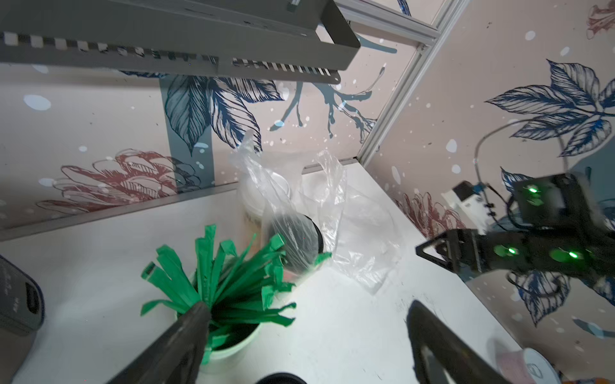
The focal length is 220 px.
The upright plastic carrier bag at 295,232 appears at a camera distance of 26 cm.
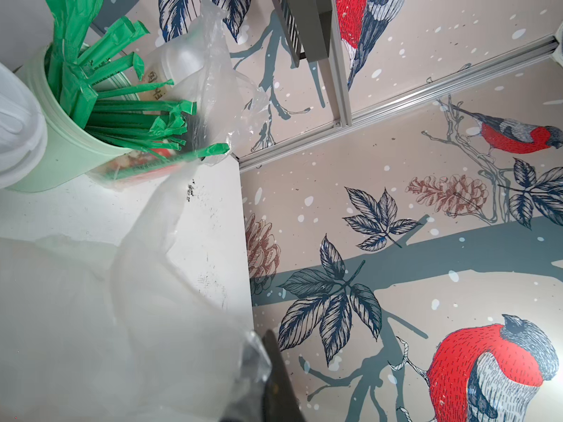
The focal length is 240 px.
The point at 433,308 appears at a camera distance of 61 cm.
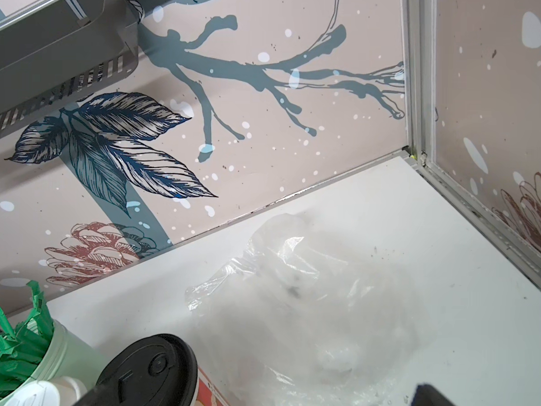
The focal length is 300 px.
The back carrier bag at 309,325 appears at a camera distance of 42 cm.
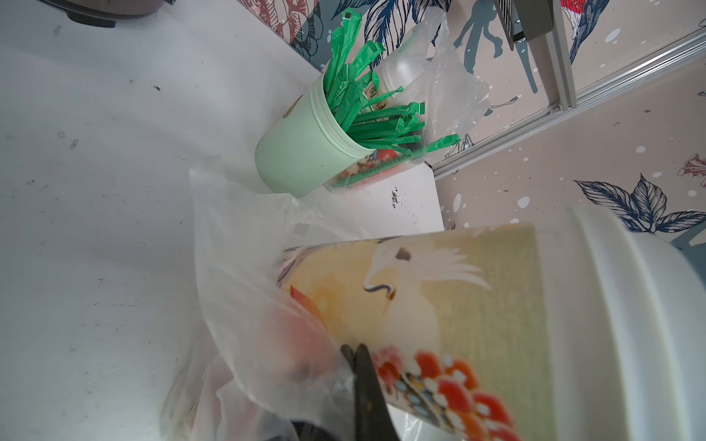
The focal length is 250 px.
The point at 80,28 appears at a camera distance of 26 cm.
